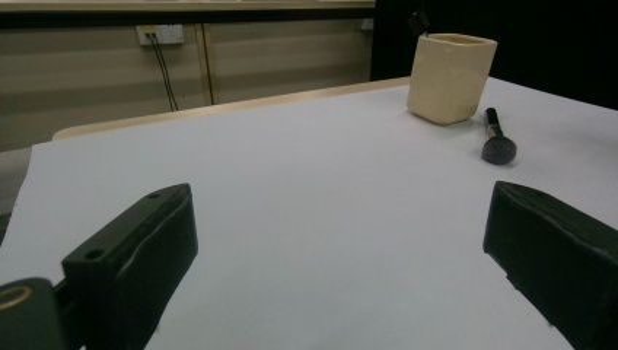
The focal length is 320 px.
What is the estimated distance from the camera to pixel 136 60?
1283mm

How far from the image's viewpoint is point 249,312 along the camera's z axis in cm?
18.8

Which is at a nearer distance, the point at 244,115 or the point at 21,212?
the point at 21,212

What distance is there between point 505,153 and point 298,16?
3.409 feet

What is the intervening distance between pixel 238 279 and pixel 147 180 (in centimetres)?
15.8

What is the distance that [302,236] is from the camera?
0.804ft

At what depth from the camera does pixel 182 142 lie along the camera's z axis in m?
0.372

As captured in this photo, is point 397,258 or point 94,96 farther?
point 94,96

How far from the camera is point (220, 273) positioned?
0.212 meters

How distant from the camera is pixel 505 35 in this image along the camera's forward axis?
903mm

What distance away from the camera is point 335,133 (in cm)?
40.5

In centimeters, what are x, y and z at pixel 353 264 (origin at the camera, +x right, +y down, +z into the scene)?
(3.2, 6.4, 22.3)

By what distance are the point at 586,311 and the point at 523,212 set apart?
0.023 metres

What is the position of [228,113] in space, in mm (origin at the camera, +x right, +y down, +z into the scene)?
(-114, -88, 453)

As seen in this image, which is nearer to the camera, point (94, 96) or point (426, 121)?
point (426, 121)

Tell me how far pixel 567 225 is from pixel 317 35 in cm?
174.0

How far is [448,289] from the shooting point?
207 millimetres
